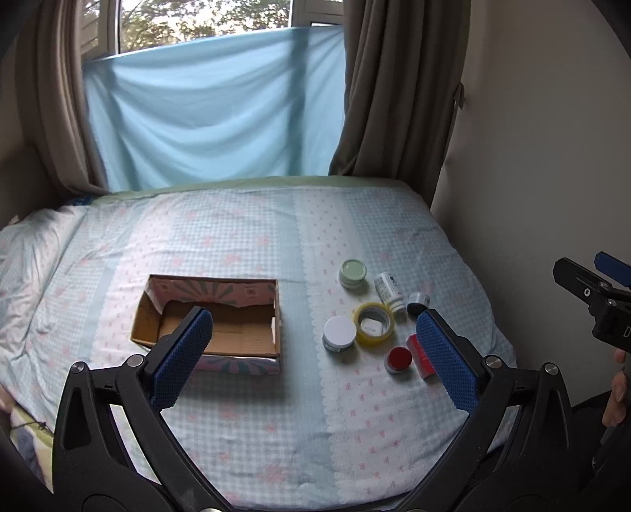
Checking: how far is the surface at (236, 371) from my camera right now (centimetres)?
~42.4cm

What margin of depth does the surface at (178, 182) have over the surface at (226, 59) (centimetres)?
~35.3cm

Straight-line distance, the surface at (236, 371) to the surface at (430, 77) (centimetres)?
~112.9cm

Compared to the surface at (215, 389), how much farther from the lens is the surface at (512, 320) (centimetres)?
~19.3cm

Distance of the surface at (430, 77) from the lens (centimetres)?
~71.2cm

What's the depth to the surface at (205, 212) (centimetres)?
~77.3cm

